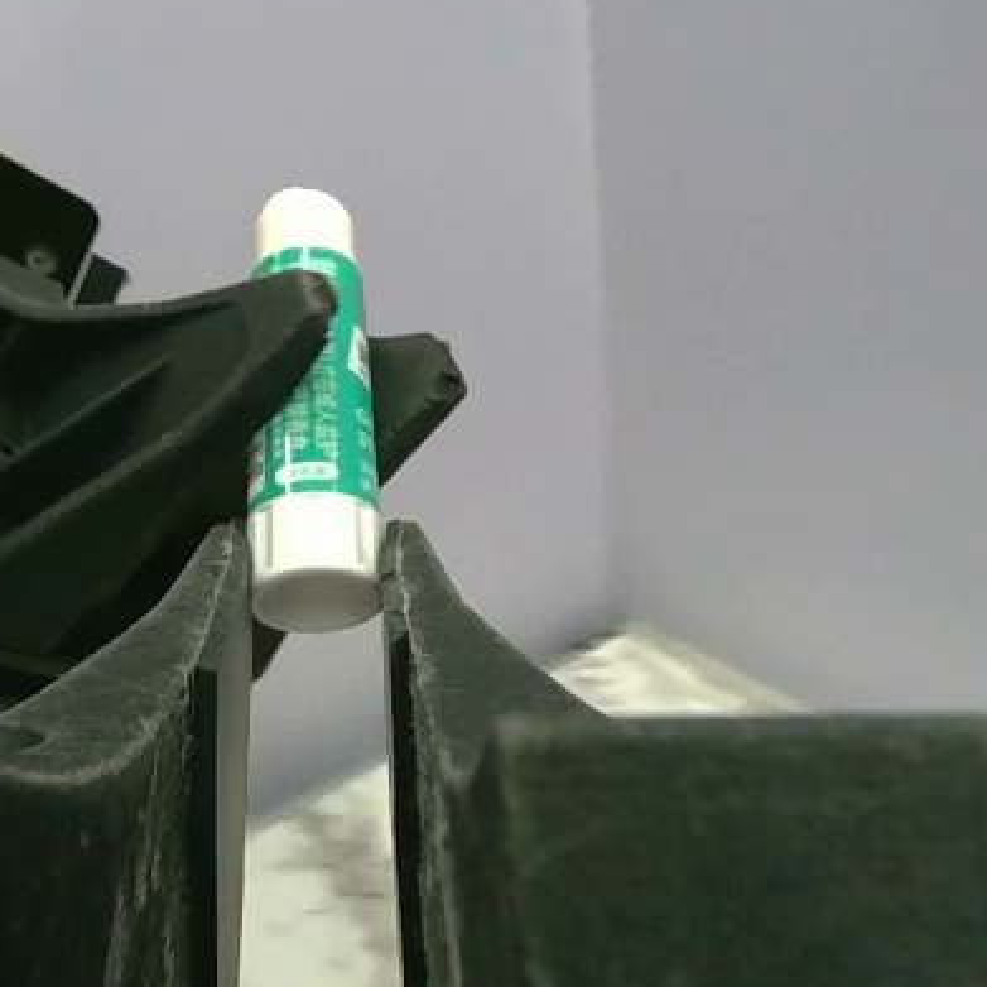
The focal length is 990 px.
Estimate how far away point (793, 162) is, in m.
0.692
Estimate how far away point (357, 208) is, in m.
0.723
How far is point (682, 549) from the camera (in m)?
0.901
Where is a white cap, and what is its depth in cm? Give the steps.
Pixel: (299, 215)
Endpoints: (258, 222), (352, 222)
Apparent span = 352 - 258 = 94 px
Actual span ≈ 1.6 cm
Distance = focal length * actual span / apparent span = 990 * 1.6 / 94 = 16.9 cm
